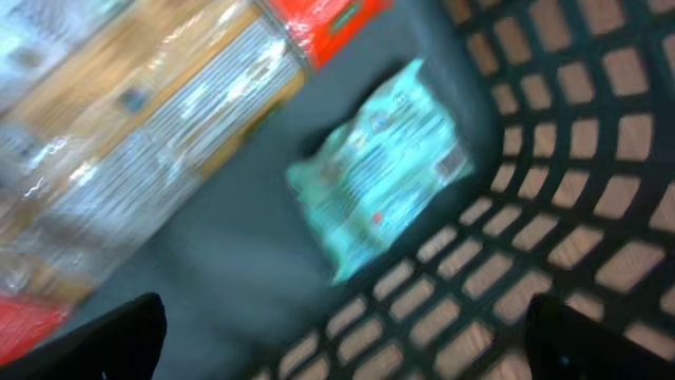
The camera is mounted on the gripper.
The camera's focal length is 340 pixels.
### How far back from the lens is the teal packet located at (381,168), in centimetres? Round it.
I'd say 20 centimetres.

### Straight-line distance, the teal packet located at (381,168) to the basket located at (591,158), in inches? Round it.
My estimate is 4 inches.

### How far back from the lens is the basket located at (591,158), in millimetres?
The depth is 177 millimetres.

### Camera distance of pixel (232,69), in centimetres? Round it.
Its depth is about 17 centimetres.

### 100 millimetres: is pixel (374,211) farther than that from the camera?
Yes

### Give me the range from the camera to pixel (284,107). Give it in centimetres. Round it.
Approximately 21 centimetres.

